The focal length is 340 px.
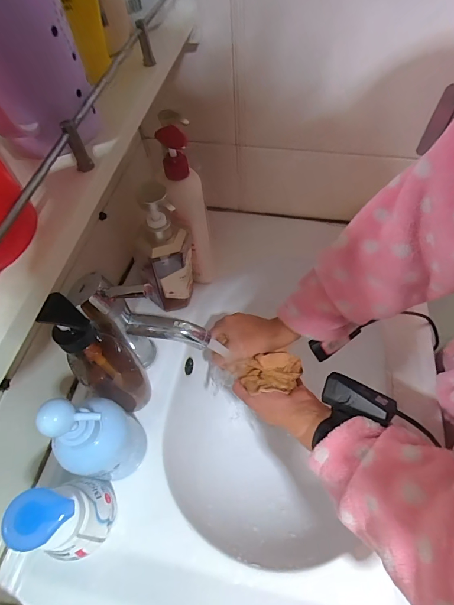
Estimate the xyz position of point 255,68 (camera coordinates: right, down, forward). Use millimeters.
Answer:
(38, -312, 449)

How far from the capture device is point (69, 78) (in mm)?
226

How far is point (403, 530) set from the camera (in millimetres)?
263

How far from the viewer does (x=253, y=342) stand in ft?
1.48

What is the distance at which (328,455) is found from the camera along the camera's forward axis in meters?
0.33

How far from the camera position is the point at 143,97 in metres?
0.30

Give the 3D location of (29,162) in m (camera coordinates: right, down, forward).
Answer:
(-0.148, -0.106, 0.254)

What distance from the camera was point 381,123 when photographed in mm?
470

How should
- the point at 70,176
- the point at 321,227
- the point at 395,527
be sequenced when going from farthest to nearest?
the point at 321,227 > the point at 395,527 > the point at 70,176

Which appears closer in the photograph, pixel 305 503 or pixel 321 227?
pixel 305 503

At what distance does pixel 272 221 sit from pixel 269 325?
264mm

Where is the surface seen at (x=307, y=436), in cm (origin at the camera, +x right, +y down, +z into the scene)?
(8.8, 14.9, 37.3)

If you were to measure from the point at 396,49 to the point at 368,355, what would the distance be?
15.91 inches

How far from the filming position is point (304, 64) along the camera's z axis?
44.1 cm

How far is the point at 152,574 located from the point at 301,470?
25.2 cm

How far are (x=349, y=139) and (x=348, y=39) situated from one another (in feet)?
0.40

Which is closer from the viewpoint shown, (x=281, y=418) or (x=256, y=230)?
(x=281, y=418)

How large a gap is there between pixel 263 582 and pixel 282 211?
0.55 metres

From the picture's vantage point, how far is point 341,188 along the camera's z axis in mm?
572

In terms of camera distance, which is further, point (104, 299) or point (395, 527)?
point (104, 299)

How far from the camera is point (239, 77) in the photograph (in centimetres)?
45.6

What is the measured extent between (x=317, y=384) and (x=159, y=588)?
0.33m

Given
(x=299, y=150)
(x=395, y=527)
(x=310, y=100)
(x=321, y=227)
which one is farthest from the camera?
(x=321, y=227)
